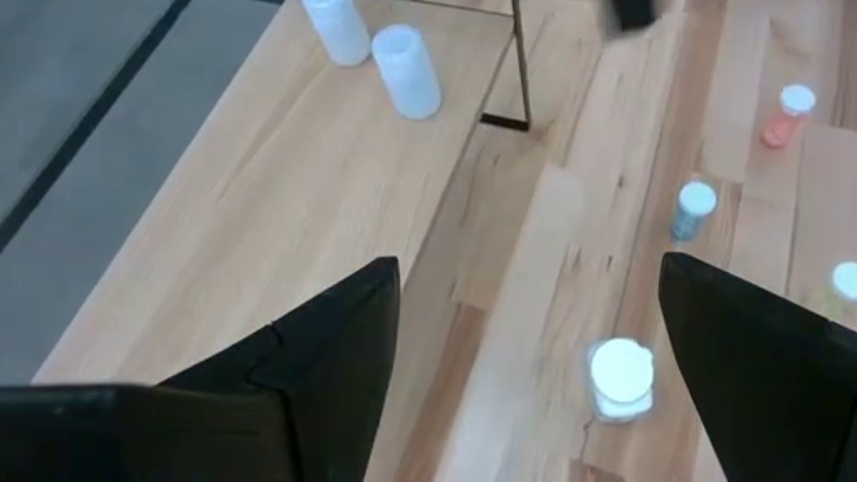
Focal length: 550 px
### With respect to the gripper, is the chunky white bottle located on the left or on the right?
Right

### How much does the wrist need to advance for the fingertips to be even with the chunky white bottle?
18.5 centimetres

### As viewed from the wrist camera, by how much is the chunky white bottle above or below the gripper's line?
Down by 17.7 centimetres

